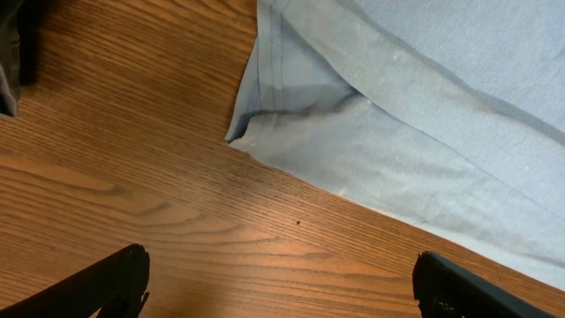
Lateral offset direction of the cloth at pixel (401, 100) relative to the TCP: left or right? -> right
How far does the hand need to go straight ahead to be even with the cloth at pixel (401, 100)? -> 12 centimetres
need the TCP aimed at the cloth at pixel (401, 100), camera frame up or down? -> up
